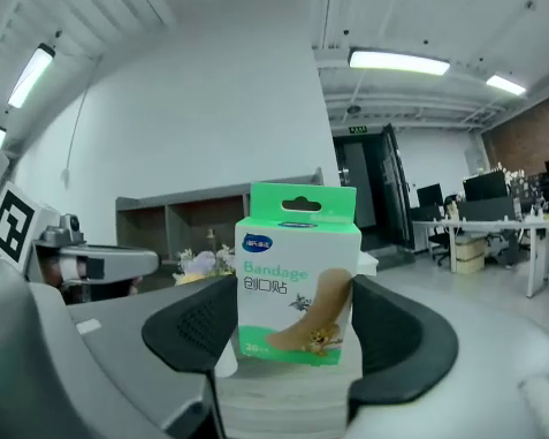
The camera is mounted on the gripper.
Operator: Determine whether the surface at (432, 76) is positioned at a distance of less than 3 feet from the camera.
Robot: no
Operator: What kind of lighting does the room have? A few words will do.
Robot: Bright overhead ceiling lights
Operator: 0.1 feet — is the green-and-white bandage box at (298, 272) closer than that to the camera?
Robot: no
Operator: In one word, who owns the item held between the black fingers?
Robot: Unknown
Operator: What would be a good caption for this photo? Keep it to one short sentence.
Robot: A gripper holds up a box of bandages in a white-walled office.
